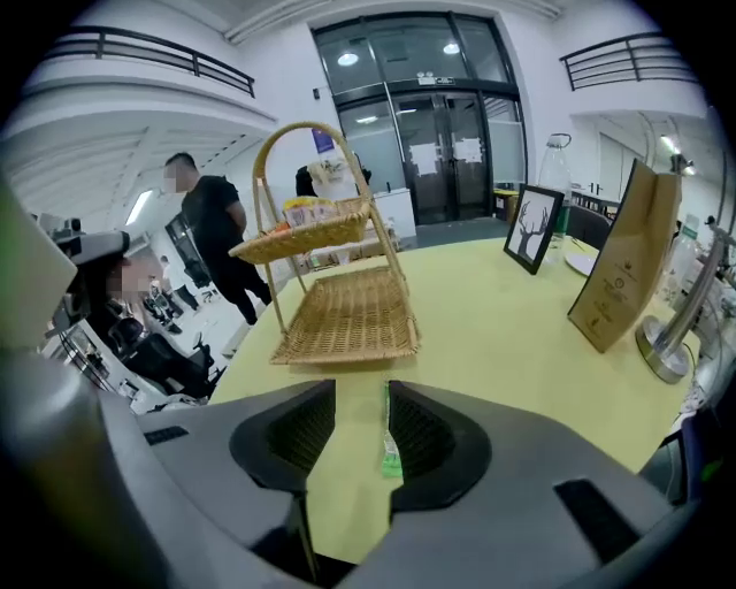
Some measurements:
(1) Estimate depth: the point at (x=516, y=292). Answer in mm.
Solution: About 305 mm from the camera.
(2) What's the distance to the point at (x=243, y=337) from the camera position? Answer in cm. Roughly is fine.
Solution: 184 cm or so.
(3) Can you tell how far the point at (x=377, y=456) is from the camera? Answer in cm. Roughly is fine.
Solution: It's about 16 cm away.
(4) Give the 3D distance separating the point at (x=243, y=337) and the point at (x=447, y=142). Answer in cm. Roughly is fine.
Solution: Roughly 432 cm.
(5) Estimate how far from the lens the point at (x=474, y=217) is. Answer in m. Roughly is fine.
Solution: Depth: 2.96 m.
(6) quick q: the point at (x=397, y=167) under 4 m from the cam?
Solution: Yes
